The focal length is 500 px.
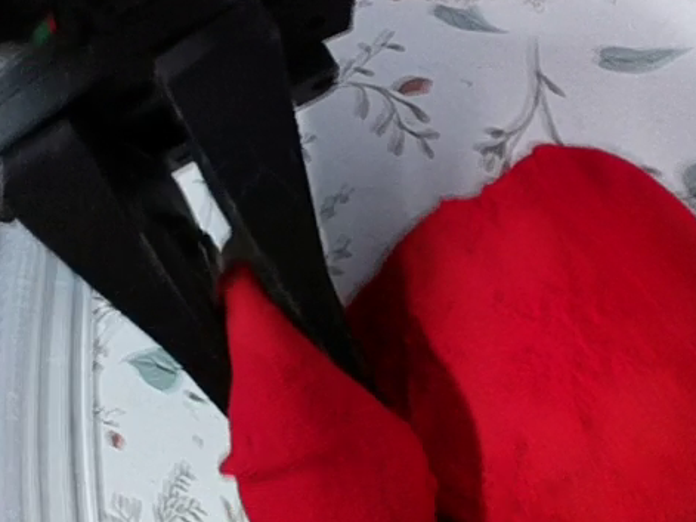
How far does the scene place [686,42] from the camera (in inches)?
4.25

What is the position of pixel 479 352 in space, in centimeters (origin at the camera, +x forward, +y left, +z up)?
(10.1, -2.7, -1.9)

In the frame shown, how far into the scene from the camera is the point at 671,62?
4.28 inches

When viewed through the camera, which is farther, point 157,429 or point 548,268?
point 157,429

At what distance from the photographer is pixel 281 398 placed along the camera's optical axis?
0.08m

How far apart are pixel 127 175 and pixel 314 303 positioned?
4.1 cm

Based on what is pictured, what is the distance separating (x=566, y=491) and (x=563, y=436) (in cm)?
1.1

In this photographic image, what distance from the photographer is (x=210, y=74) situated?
73 mm

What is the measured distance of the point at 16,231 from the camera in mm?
285

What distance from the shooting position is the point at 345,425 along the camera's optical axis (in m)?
0.08

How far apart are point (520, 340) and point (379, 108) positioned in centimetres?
8.9

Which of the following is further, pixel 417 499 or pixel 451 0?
pixel 451 0

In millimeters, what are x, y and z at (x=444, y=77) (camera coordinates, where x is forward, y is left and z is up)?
(146, -29, 56)

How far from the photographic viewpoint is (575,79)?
0.401 ft

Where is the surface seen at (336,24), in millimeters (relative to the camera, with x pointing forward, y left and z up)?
(111, 2, 56)

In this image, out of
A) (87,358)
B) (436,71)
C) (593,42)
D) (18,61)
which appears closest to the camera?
(18,61)

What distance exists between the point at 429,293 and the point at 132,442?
4.52 inches

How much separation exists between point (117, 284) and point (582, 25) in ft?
0.46

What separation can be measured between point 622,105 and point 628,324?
60 mm

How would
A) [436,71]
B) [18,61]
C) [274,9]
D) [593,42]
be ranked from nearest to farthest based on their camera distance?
[18,61]
[274,9]
[593,42]
[436,71]

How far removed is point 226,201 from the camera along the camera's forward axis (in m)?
0.08

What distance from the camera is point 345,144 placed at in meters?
0.15

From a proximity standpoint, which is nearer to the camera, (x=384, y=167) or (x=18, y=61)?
(x=18, y=61)
